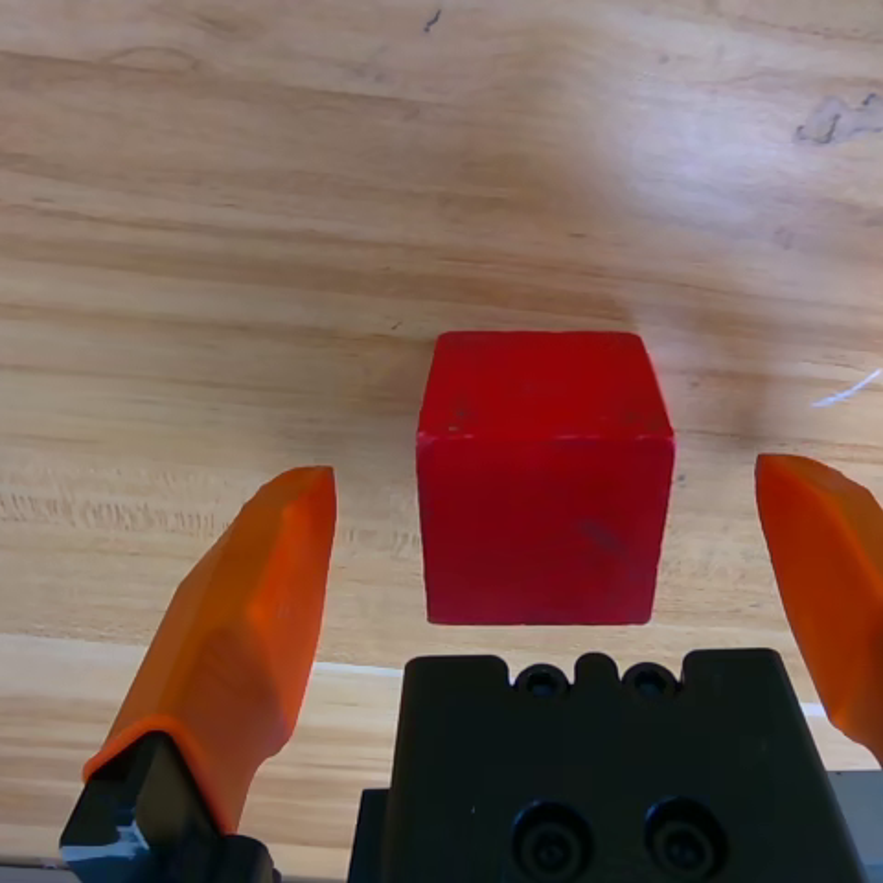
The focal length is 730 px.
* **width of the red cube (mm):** 37
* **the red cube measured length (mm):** 54
